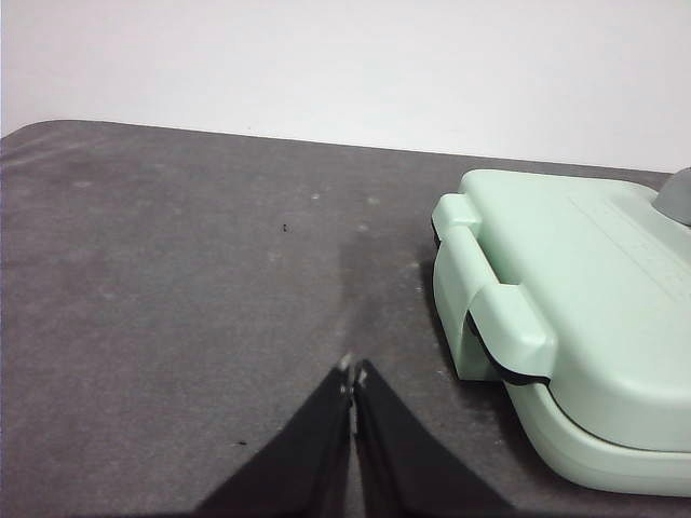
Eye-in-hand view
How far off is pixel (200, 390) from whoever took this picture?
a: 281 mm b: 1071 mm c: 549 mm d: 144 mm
a
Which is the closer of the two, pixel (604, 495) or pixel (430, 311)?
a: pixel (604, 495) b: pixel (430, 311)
a
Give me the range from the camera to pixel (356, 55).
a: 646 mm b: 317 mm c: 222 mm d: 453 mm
a
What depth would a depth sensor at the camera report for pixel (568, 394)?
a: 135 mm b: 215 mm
b
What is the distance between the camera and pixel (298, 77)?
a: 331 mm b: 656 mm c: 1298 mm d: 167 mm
b
